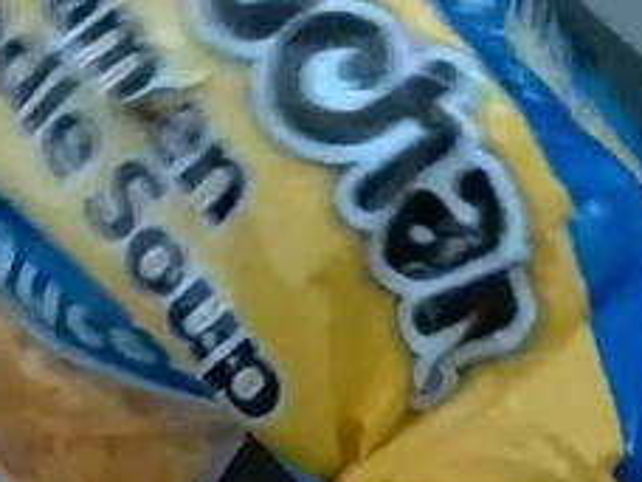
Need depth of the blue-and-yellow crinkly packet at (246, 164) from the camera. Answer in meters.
0.091 meters

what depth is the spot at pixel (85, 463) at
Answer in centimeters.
11.4 centimeters

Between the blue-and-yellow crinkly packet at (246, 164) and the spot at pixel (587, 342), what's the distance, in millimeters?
37 millimeters

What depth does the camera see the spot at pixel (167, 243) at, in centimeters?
9.3 centimeters

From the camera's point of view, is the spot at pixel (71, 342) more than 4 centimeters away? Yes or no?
yes

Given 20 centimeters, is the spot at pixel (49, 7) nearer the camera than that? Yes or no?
yes

